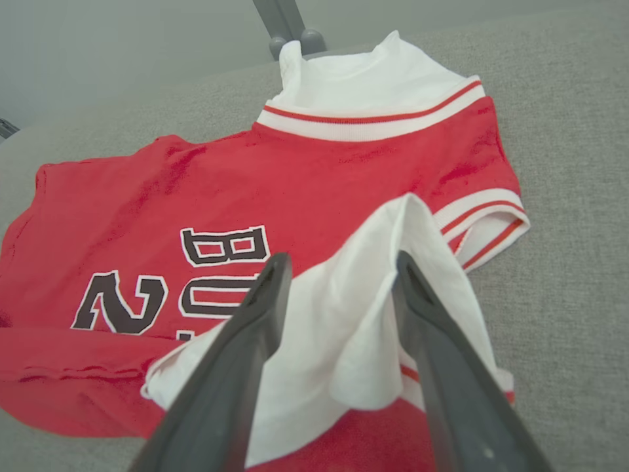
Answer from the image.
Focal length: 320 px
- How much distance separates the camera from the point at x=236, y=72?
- 33.9 centimeters.
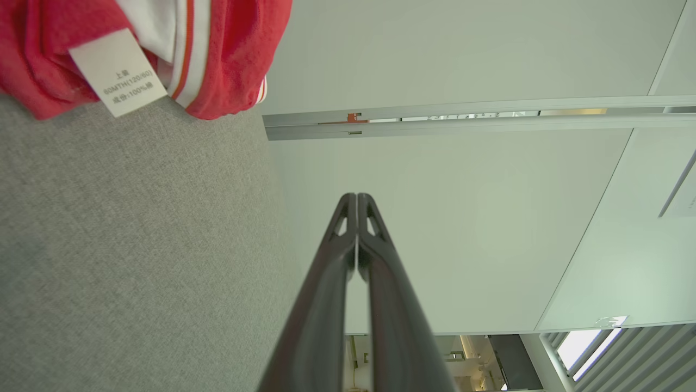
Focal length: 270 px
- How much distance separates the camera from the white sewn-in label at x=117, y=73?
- 11.5 centimeters.
